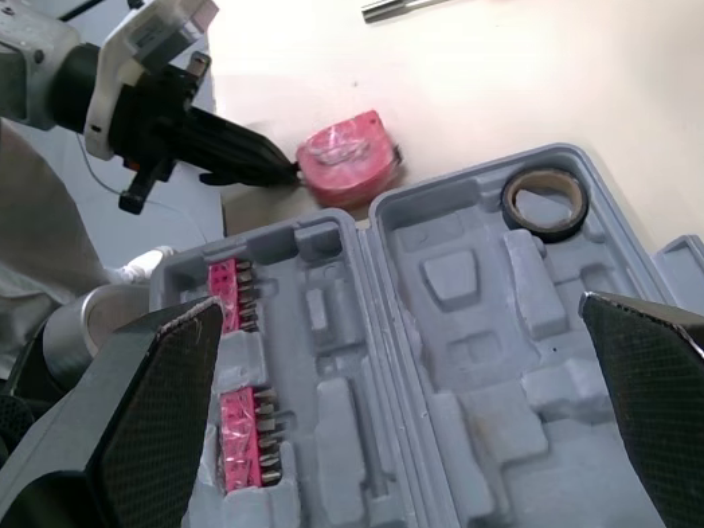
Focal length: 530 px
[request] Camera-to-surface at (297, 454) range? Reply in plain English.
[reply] It's about 0.238 m away.
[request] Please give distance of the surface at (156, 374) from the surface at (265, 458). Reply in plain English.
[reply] It comes to 0.183 m.
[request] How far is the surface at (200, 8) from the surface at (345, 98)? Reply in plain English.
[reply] That's roughly 0.122 m.
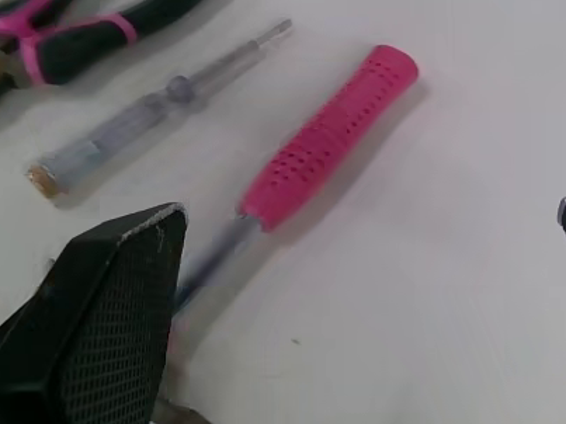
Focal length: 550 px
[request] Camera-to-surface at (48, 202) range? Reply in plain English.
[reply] It's about 0.193 m away.
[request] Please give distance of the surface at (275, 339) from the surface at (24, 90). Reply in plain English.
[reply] It comes to 0.136 m.
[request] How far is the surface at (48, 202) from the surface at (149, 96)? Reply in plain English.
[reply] That's roughly 0.054 m.
